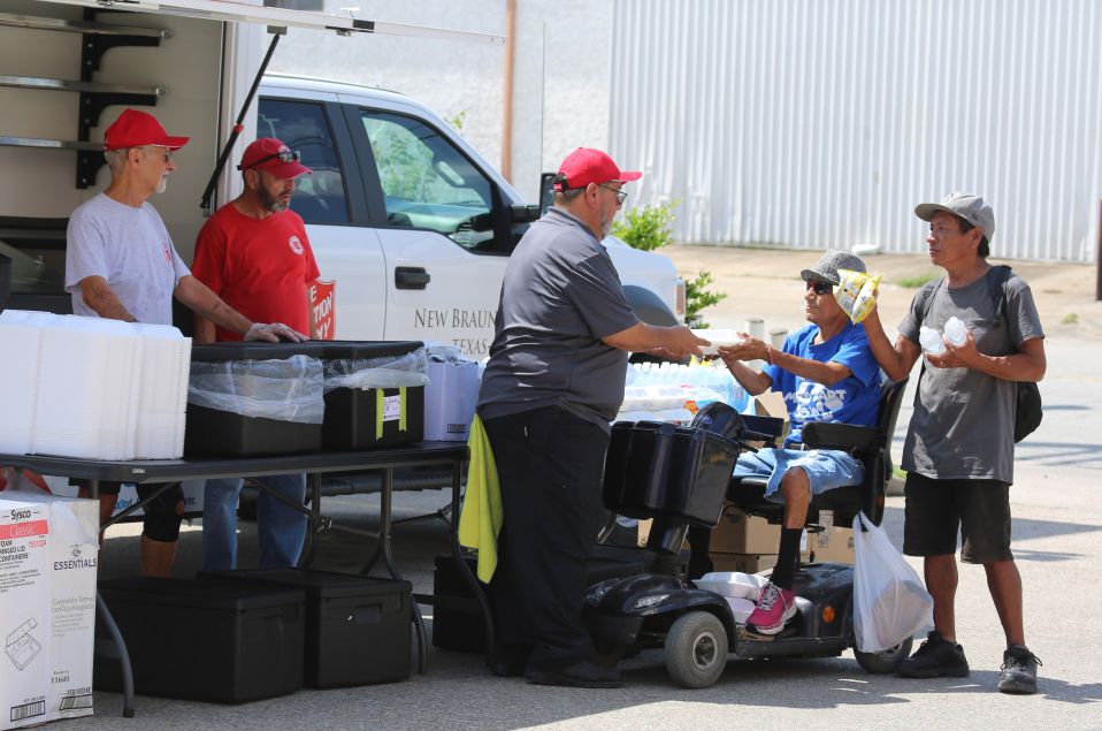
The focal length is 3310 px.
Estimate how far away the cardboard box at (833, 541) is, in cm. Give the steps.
Edge pixels: (829, 510), (829, 563)
Actual span: about 24.7 cm
Span in pixels = 563 - 510 = 53 px
Depth = focal length * actual span / span in pixels = 3310 * 24.7 / 53 = 1542.6 cm
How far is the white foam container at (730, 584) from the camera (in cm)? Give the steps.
Edge pixels: (693, 581), (762, 588)
Actual span: about 26.5 cm
Span in pixels = sqrt((762 - 693)^2 + (588 - 581)^2) = 69 px
Depth = focal length * actual span / span in pixels = 3310 * 26.5 / 69 = 1271.2 cm
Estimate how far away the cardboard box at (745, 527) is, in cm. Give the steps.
Edge pixels: (711, 532), (780, 532)
Actual span: about 31.4 cm
Span in pixels = 780 - 711 = 69 px
Depth = focal length * actual span / span in pixels = 3310 * 31.4 / 69 = 1506.3 cm
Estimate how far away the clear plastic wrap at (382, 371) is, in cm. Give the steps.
Edge pixels: (324, 372), (428, 366)
Actual span: about 38.1 cm
Span in pixels = sqrt((428 - 324)^2 + (372 - 366)^2) = 104 px
Depth = focal length * actual span / span in pixels = 3310 * 38.1 / 104 = 1212.6 cm
